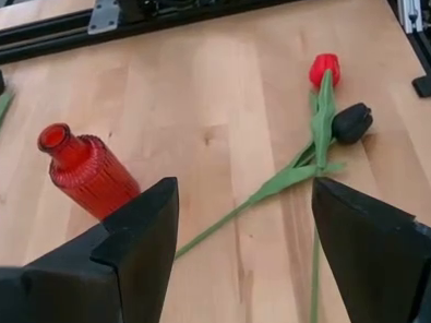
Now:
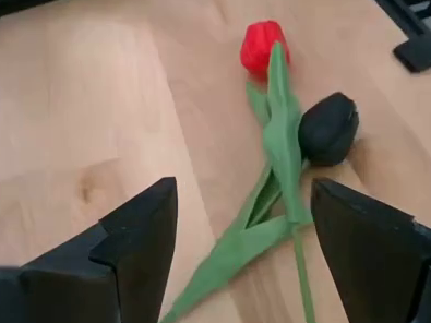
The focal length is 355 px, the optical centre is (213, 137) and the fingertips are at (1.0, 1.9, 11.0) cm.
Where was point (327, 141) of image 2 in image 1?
[347, 130]
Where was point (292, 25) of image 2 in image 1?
[348, 56]
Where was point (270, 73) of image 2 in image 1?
[321, 87]
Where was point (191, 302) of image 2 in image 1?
[258, 199]
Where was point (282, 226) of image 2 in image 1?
[312, 169]
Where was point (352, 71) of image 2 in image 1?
[380, 90]
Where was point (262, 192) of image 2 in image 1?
[305, 152]
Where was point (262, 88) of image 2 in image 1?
[316, 95]
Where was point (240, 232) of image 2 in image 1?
[289, 170]
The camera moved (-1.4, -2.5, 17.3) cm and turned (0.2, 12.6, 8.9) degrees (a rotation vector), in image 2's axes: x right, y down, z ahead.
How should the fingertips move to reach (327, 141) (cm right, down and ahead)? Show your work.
Match in image 1: (347, 130)
Lens distortion: small
Without the rotation = (347, 130) rotated by (-0.2, -12.6, -8.9) degrees = (261, 118)
Parallax in x = 261 - 327 = -66 px
Pixels from centre = 261 - 213 = 48 px
Depth = (focal length * move right - pixels from centre * move ahead) / parallax = (355 * (-1.4) - 48 * 17.3) / (-66) = (-497 - 830.4) / (-66) = -1327.4 / (-66) = 20.1 cm
Right of the camera = (x - centre x) * depth / focal length = (327 - 213) * 20.1 / 355 = 6.5 cm
Down from the camera = (y - centre y) * depth / focal length = (141 - 137) * 20.1 / 355 = 0.2 cm
From the fingertips = (right, down, depth) - fingertips = (6.5, 0.2, 20.1) - (1.0, 1.9, 11.0) = (5.5, -1.7, 9.1) cm
Between the fingers? no
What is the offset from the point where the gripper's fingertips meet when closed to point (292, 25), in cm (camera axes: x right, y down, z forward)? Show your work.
Match in image 1: (348, 56)
Lens distortion: small
Without the rotation = (348, 56) rotated by (-0.2, -12.6, -8.9) degrees = (252, 48)
Parallax in x = 252 - 292 = -40 px
Pixels from centre = 252 - 213 = 39 px
Depth = (focal length * move right - pixels from centre * move ahead) / parallax = (355 * (-1.4) - 39 * 17.3) / (-40) = (-497 - 674.7) / (-40) = -1171.7 / (-40) = 29.3 cm
Right of the camera = (x - centre x) * depth / focal length = (292 - 213) * 29.3 / 355 = 6.5 cm
Down from the camera = (y - centre y) * depth / focal length = (25 - 137) * 29.3 / 355 = -9.2 cm
From the fingertips = (right, down, depth) - fingertips = (6.5, -9.2, 29.3) - (1.0, 1.9, 11.0) = (5.5, -11.1, 18.3) cm
Between the fingers? no
